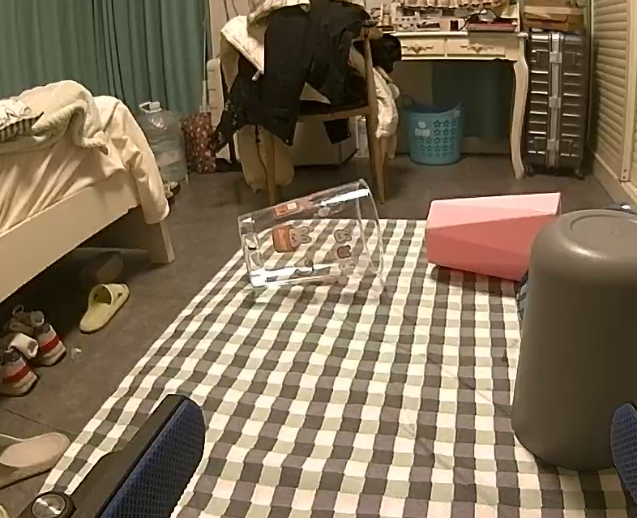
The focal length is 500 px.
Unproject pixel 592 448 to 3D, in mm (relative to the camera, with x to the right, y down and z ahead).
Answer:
(113, 82, 177)

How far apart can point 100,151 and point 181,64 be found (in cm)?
207.3

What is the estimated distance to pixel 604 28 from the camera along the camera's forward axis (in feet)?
6.240

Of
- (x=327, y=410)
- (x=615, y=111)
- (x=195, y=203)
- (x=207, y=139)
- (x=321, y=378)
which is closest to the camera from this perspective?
(x=327, y=410)

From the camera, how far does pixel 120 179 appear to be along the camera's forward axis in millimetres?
1429

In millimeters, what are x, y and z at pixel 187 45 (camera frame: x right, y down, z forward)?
(-916, -1394, 3040)

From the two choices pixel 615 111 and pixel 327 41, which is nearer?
pixel 327 41

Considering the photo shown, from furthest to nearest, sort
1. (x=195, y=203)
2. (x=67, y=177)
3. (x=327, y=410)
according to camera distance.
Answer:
(x=195, y=203) → (x=67, y=177) → (x=327, y=410)

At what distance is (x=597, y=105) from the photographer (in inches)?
82.91

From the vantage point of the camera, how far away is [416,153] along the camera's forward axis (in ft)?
8.403

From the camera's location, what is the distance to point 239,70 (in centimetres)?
180.3

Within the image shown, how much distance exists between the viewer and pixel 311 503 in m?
0.191

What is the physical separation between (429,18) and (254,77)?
1099 millimetres

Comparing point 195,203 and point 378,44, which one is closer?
point 378,44

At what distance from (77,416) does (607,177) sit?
2169 mm

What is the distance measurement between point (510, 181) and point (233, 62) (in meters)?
1.344

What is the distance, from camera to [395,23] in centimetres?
227.7

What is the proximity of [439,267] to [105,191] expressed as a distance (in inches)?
49.11

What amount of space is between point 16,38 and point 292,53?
7.131ft

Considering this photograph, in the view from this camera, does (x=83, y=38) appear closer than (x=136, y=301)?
No

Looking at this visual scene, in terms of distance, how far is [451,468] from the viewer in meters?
0.198

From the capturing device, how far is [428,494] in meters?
0.186

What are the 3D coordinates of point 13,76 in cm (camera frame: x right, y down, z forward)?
(-193.7, -108.6, 251.7)
